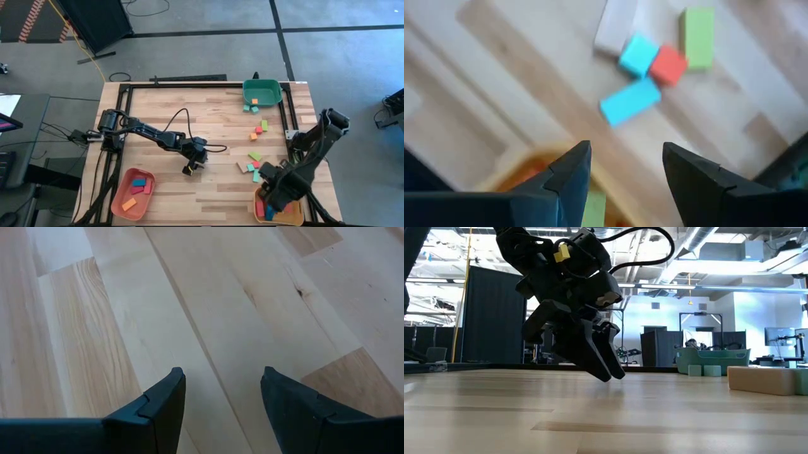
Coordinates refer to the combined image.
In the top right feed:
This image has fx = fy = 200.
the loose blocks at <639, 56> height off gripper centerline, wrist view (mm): 40 up
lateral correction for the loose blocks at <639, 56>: right
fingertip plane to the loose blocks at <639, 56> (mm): 103
